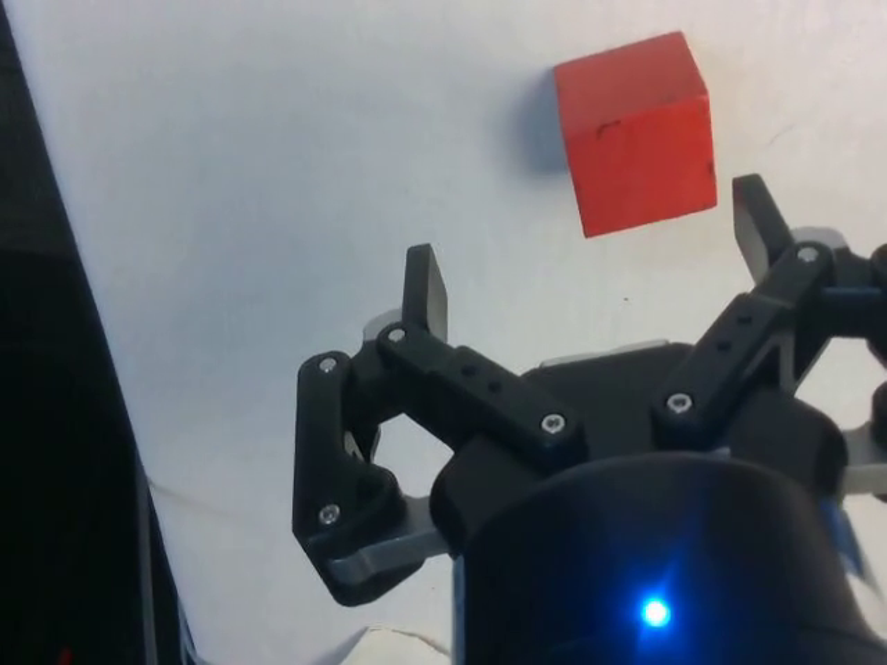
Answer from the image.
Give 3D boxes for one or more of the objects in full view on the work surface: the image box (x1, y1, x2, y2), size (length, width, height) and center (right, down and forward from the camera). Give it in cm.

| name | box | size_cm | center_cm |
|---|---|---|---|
| red cube | [554, 32, 717, 237] | [4.9, 4.8, 5.1] | [7.2, -7.6, 32.2] |

